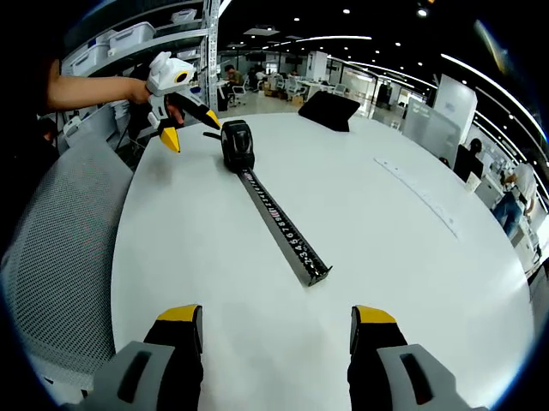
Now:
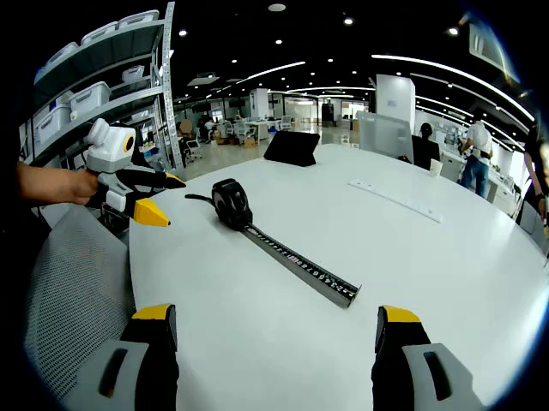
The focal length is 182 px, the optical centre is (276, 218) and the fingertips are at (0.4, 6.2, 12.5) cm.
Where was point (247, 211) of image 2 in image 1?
[250, 155]
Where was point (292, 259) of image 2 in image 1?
[272, 213]
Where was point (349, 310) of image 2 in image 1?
[310, 290]
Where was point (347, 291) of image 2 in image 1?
[314, 267]
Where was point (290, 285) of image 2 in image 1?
[262, 242]
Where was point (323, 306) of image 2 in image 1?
[285, 275]
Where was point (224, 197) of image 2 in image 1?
[228, 136]
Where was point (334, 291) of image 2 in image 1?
[300, 262]
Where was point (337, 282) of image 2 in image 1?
[308, 253]
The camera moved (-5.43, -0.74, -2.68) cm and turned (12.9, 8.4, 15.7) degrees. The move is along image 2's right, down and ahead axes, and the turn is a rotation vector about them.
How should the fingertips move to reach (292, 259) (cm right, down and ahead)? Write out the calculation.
Same point in image 1: (272, 213)
Lens distortion: small
Without the rotation = (272, 213) rotated by (-12.9, -8.4, -15.7) degrees = (249, 259)
Parallax in x = 249 - 292 = -43 px
Pixels from centre = 249 - 276 = -27 px
Depth = (focal length · move right - pixels from centre · move ahead) / parallax = (182 · (-5.43) - (-27) · (-2.68)) / (-43) = (-988.26 - 72.36) / (-43) = -1060.62 / (-43) = 24.7 cm
Right of the camera ≈ 2.2 cm
Down from the camera ≈ 5.8 cm
Offset = (right, down, depth) - fingertips = (2.2, 5.8, 24.7) - (0.4, 6.2, 12.5) = (1.8, -0.4, 12.2) cm
Would closing now pinch that exact spot? no
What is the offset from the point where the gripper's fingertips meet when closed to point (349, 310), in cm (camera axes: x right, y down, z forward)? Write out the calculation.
Same point in image 1: (310, 290)
Lens distortion: too large to triangulate
Depth ≈ 18.4 cm
Right of the camera ≈ 8.7 cm
Down from the camera ≈ 11.0 cm
Offset = (right, down, depth) - fingertips = (8.7, 11.0, 18.4) - (0.4, 6.2, 12.5) = (8.3, 4.8, 5.9) cm
Would closing now pinch that exact spot? no
